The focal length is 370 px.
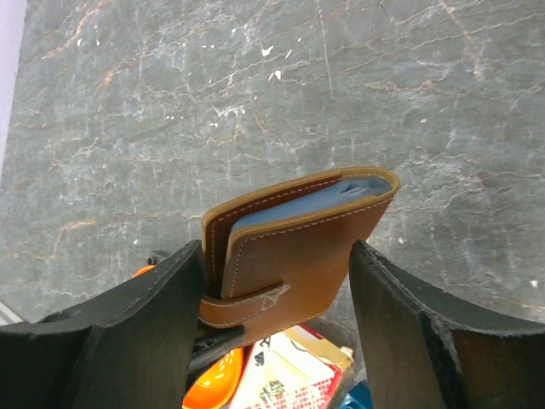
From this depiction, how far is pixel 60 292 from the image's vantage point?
0.460m

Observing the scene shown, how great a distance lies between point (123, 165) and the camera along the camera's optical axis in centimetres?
40.2

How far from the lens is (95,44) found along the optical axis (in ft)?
1.489

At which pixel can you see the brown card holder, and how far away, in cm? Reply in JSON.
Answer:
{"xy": [295, 247], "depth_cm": 13.5}

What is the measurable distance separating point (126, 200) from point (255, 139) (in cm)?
17.8

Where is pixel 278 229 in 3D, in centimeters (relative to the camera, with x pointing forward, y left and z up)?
(12.2, -0.2, -0.8)

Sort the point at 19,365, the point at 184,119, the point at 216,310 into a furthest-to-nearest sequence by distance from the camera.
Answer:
1. the point at 184,119
2. the point at 216,310
3. the point at 19,365

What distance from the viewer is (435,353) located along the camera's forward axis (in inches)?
2.63

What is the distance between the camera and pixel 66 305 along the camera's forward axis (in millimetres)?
449

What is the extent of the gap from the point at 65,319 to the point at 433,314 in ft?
0.243

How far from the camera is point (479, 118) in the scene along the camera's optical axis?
208mm

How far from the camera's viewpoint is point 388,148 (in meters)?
0.237

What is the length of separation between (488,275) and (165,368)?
0.180 m

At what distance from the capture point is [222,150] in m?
0.320

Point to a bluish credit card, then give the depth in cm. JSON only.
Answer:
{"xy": [308, 203], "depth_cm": 13.3}

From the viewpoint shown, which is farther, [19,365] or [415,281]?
[415,281]

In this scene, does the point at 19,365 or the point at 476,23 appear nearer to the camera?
the point at 19,365

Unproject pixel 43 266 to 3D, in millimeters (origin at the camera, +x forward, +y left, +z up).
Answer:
(489, 302, -82)

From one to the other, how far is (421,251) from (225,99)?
206 mm
